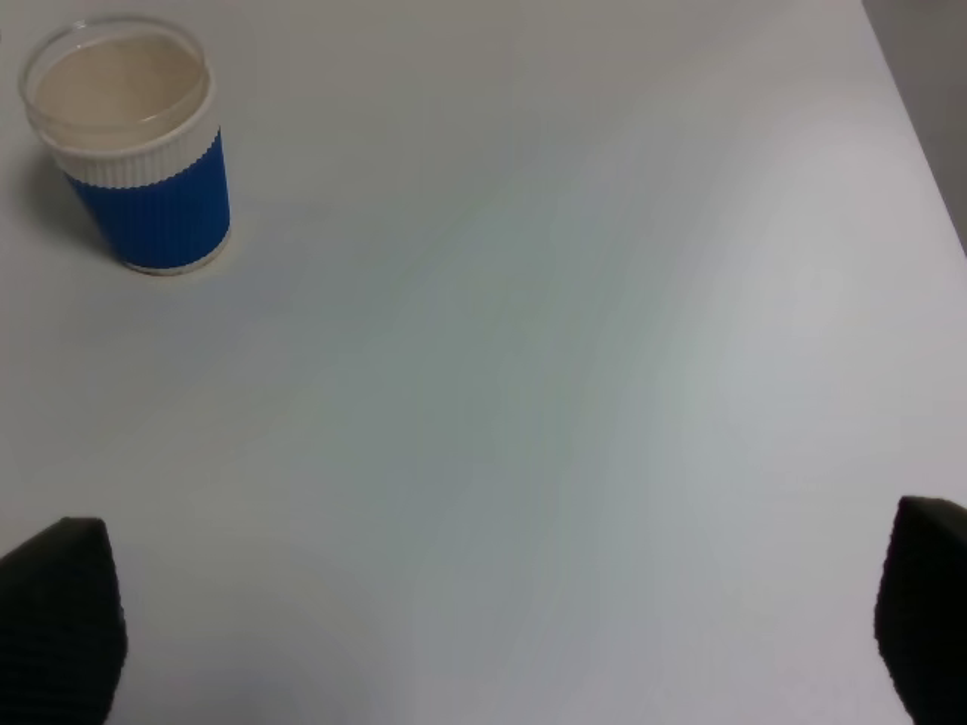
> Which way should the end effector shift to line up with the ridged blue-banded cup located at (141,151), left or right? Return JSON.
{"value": "left"}
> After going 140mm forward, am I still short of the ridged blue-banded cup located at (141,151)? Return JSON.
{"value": true}
